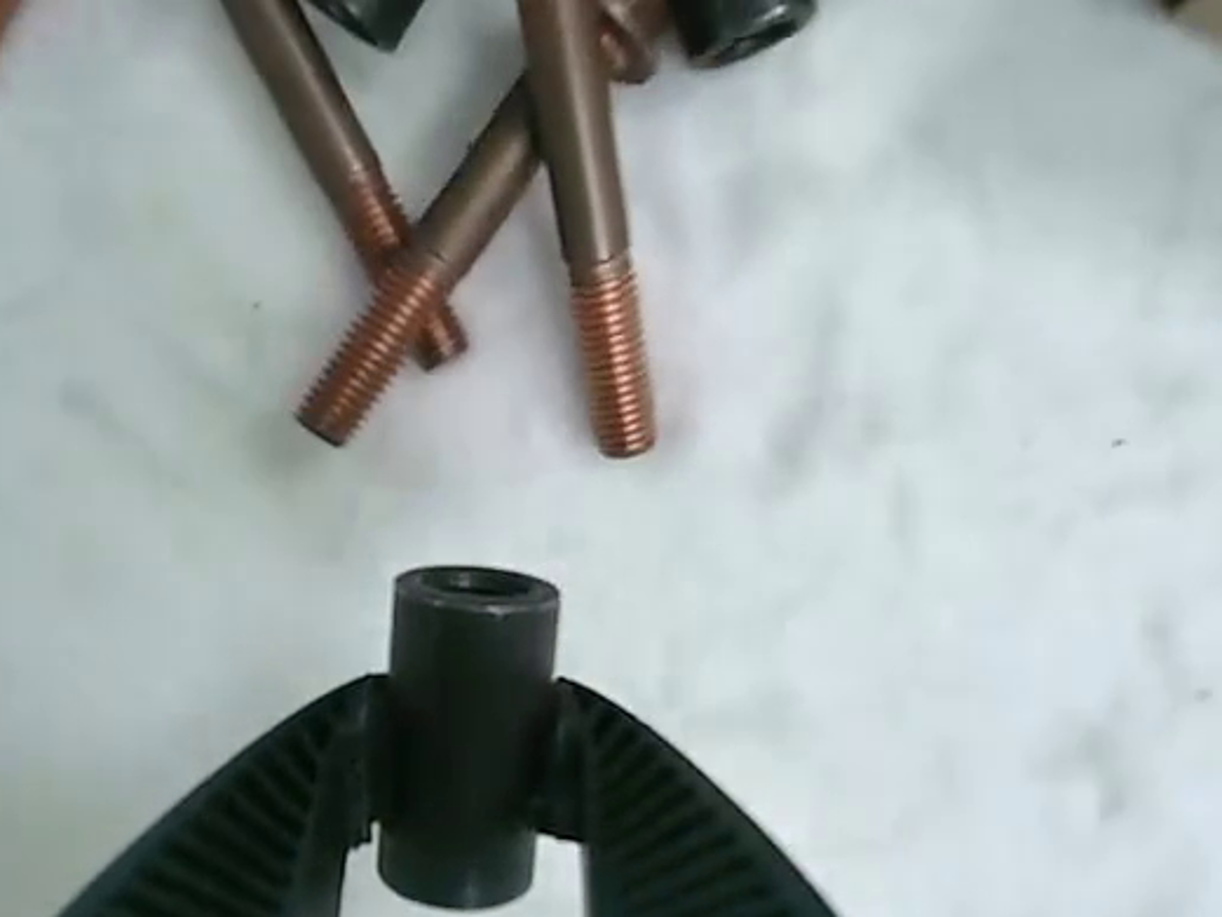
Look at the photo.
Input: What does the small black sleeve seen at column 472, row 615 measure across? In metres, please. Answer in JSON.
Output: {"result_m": 0.016}
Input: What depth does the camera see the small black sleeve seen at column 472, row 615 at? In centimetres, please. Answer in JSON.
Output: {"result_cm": 11.9}
